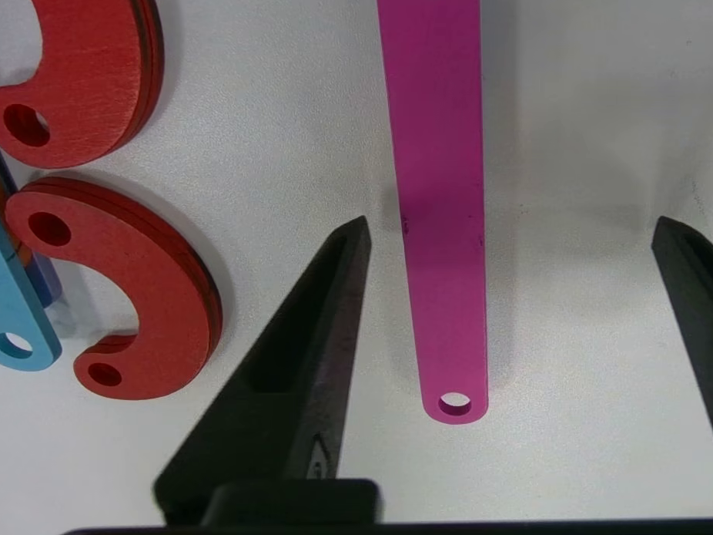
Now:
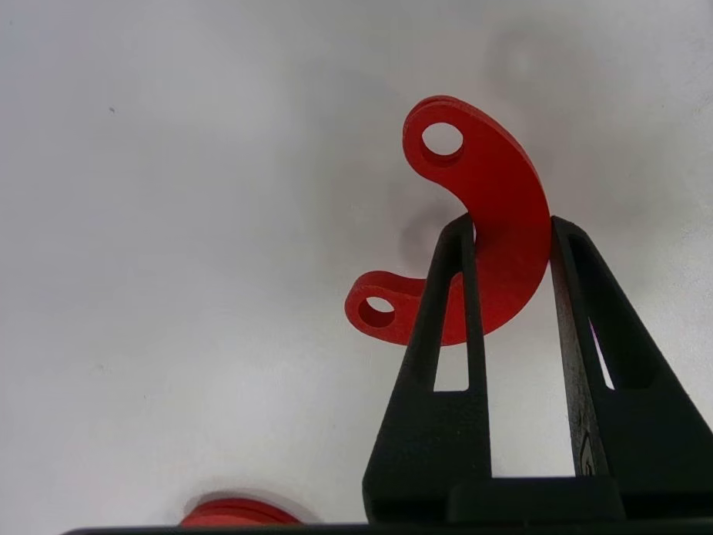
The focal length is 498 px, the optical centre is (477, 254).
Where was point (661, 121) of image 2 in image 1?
out of view
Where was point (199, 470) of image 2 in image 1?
out of view
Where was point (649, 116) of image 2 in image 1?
out of view
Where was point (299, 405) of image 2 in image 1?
out of view
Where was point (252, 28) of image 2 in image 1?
out of view
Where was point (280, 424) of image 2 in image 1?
out of view
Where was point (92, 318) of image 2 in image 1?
out of view
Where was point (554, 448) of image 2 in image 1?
out of view
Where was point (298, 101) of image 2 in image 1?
out of view
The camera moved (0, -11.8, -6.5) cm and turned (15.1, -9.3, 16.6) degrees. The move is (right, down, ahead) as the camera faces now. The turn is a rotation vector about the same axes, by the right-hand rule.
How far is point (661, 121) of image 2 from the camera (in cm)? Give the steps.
Match in image 1: out of view, so can't triangulate
Estimated depth ≈ 14.0 cm
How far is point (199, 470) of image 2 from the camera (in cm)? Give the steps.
Match in image 1: out of view, so can't triangulate
Estimated depth ≈ 18.3 cm
